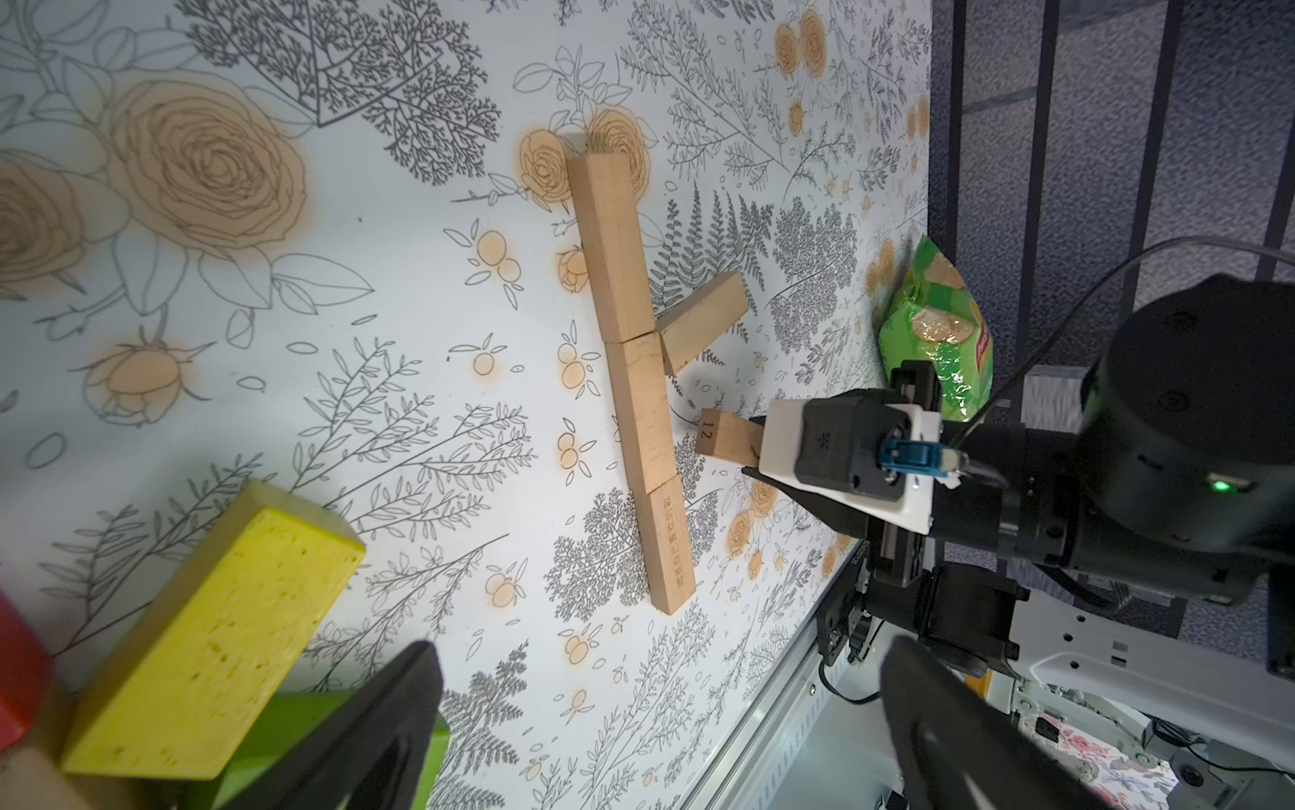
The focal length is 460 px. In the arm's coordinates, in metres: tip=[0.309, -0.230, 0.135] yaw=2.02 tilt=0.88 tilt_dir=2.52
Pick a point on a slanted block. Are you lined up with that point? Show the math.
Slanted block: at (699, 322)
Going straight down, the gripper lands at: (436, 525)
Offset right in the picture ~ 0.135 m
Offset up in the picture ~ 0.077 m
Picture right, in the arm's axes = (cos(yaw), sin(yaw)) = (cos(2.02), sin(2.02)) = (-0.434, 0.901)
Picture up, in the arm's axes = (-sin(yaw), cos(yaw)) = (-0.901, -0.434)
Move = offset right * picture right + offset up * picture up = 0.135 * (-0.434, 0.901) + 0.077 * (-0.901, -0.434) = (-0.128, 0.088) m
Target = tip + move = (0.309, -0.230) + (-0.128, 0.088) = (0.181, -0.142) m
Length of the move = sqrt((-0.128)**2 + 0.088**2) = 0.155 m
Lined up (within 0.02 m)? 0.155 >= 0.02, so no
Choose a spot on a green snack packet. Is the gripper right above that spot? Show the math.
Green snack packet: at (932, 335)
Going straight down, the gripper lands at: (436, 525)
Offset right in the picture ~ 0.426 m
Offset up in the picture ~ 0.078 m
Picture right, in the arm's axes = (cos(yaw), sin(yaw)) = (cos(2.02), sin(2.02)) = (-0.434, 0.901)
Picture up, in the arm's axes = (-sin(yaw), cos(yaw)) = (-0.901, -0.434)
Move = offset right * picture right + offset up * picture up = 0.426 * (-0.434, 0.901) + 0.078 * (-0.901, -0.434) = (-0.255, 0.350) m
Target = tip + move = (0.309, -0.230) + (-0.255, 0.350) = (0.054, 0.120) m
Length of the move = sqrt((-0.255)**2 + 0.350**2) = 0.433 m
Lined up (within 0.02 m)? 0.433 >= 0.02, so no
